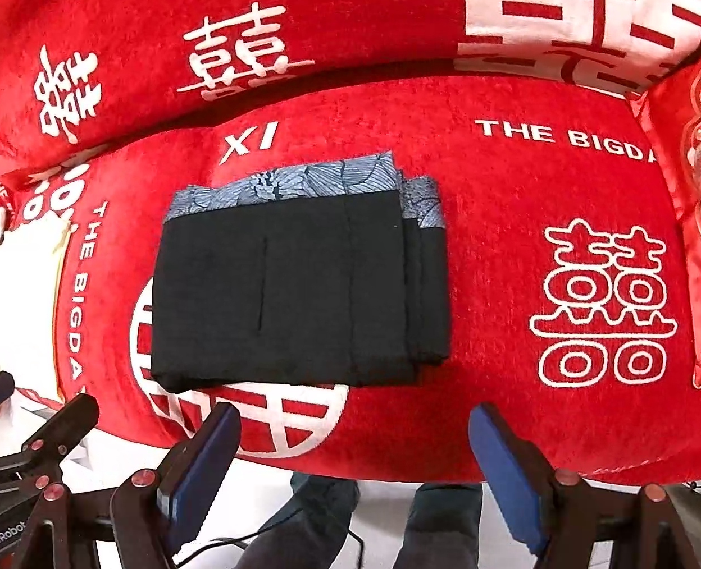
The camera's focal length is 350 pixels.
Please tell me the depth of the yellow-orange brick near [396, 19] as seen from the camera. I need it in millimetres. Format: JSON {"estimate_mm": null}
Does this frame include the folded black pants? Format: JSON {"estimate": true}
